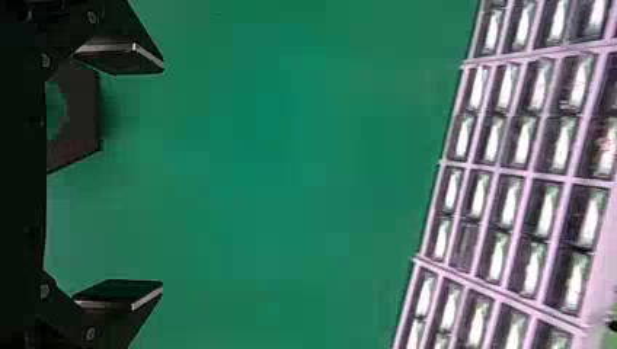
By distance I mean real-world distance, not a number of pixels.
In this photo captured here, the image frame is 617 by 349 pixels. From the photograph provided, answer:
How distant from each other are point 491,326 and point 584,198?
0.198m

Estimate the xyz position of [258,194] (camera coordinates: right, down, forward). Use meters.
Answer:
(-0.063, 0.020, 0.382)

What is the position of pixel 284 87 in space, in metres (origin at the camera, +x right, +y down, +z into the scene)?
(-0.031, -0.107, 0.377)

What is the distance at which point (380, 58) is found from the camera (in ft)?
1.418

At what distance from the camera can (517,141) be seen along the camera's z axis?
0.432 m

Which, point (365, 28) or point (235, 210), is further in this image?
point (365, 28)

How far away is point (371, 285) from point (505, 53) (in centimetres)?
40.8

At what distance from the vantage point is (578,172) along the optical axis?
1.234 feet

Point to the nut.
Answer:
[82, 115]

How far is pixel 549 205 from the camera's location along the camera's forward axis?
39.0 centimetres

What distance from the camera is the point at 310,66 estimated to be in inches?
15.25

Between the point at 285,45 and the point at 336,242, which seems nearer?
the point at 285,45

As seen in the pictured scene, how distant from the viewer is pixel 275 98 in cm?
37.3

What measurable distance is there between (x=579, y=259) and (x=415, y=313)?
0.777ft

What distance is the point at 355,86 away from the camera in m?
0.421

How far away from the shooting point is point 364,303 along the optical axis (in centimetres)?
49.0

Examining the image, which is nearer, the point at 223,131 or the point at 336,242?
the point at 223,131

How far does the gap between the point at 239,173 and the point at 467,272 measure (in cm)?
35.5
